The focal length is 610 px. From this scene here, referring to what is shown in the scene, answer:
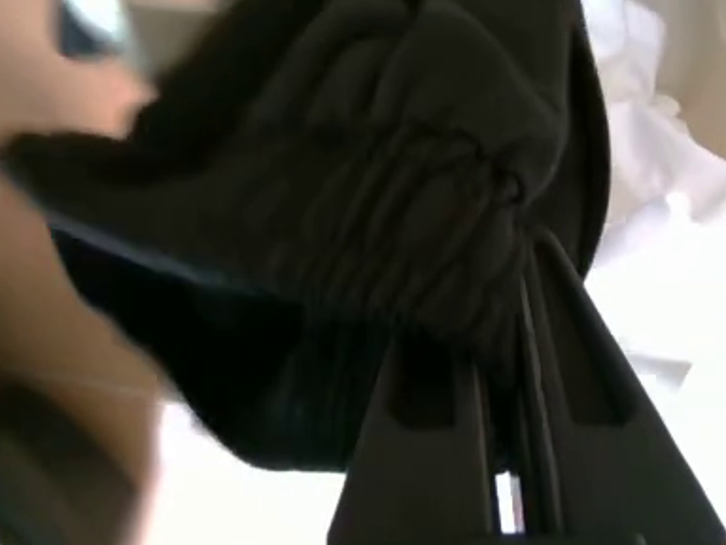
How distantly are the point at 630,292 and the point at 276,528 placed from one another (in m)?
0.631

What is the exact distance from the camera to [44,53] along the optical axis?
546 millimetres

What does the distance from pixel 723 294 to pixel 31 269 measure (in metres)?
0.603

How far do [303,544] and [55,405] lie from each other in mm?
330

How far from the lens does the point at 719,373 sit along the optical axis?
0.927ft

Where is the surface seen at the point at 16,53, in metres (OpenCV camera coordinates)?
(-0.286, -0.182, 0.546)

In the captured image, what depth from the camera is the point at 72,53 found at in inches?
21.42

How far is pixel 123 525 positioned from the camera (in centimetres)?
70.3

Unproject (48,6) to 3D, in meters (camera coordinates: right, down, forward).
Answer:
(-0.253, -0.216, 0.530)

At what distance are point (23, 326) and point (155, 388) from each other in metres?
0.139

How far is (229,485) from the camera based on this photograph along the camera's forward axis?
0.744m

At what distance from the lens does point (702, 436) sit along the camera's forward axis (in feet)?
0.954

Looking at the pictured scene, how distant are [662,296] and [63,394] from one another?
2.015 feet

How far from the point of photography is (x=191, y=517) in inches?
30.02

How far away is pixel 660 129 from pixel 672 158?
0.101ft

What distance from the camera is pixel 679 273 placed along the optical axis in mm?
259

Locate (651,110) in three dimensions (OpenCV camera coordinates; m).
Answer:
(0.206, -0.116, 0.417)

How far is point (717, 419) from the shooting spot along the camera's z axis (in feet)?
0.938
